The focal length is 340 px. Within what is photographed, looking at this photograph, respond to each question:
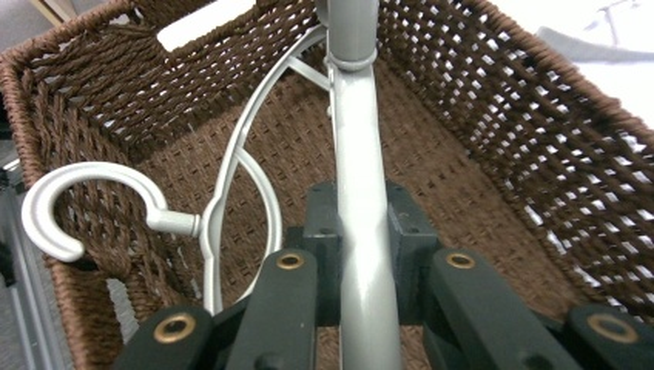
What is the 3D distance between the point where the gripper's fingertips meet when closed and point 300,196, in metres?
0.162

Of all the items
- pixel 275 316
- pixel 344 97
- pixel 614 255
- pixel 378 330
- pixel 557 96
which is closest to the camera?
pixel 275 316

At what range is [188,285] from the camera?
0.253 metres

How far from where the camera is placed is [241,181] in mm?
282

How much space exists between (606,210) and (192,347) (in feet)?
0.704

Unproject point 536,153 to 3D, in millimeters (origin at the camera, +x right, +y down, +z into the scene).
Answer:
(129, -20, 206)

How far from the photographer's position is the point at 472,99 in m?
0.234

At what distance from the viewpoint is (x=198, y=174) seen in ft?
0.948

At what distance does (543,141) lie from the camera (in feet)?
0.639

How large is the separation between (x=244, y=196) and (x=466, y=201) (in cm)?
17.7

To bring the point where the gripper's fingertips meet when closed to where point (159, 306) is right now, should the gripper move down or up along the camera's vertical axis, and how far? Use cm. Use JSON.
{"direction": "down", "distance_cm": 6.6}

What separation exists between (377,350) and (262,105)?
0.883ft

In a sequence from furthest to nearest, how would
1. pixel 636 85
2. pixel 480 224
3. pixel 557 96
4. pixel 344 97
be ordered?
pixel 636 85 > pixel 480 224 > pixel 557 96 > pixel 344 97

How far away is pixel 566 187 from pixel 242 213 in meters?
0.224

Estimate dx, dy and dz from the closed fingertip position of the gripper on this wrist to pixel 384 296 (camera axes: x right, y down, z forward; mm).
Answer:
(5, 20, -32)

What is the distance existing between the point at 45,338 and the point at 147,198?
95.3 centimetres

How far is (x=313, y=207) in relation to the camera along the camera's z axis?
0.095 meters

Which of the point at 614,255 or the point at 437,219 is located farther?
the point at 437,219

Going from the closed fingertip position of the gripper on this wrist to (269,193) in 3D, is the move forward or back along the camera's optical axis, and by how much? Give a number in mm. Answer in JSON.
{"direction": "forward", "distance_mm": 117}

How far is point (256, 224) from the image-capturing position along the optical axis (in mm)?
266

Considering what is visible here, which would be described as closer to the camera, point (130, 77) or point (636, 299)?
point (636, 299)

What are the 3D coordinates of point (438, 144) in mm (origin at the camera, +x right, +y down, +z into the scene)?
(93, -34, 278)

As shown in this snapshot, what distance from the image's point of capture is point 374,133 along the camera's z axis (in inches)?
4.41

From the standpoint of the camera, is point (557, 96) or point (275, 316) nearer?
point (275, 316)

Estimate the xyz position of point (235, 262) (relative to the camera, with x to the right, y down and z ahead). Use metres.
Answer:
(-0.070, 0.060, 0.256)

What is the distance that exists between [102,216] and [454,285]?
0.214 m

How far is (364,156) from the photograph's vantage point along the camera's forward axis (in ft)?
0.339
